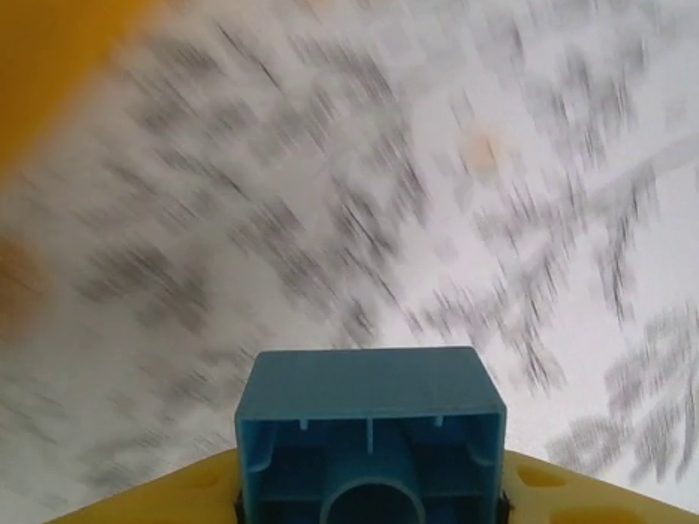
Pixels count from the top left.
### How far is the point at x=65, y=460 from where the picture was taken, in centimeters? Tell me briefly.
Along the camera's viewing axis, the point at x=65, y=460 is 16 centimeters out.

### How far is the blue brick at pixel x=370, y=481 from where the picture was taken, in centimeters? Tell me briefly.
Along the camera's viewing axis, the blue brick at pixel x=370, y=481 is 7 centimeters out.

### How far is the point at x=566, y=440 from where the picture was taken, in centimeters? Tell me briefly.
Along the camera's viewing axis, the point at x=566, y=440 is 17 centimeters out.

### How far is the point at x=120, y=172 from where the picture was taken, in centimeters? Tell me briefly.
Along the camera's viewing axis, the point at x=120, y=172 is 16 centimeters out.

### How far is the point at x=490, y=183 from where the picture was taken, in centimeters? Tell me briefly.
Along the camera's viewing axis, the point at x=490, y=183 is 16 centimeters out.

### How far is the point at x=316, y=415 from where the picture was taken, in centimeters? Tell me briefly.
Along the camera's viewing axis, the point at x=316, y=415 is 7 centimeters out.

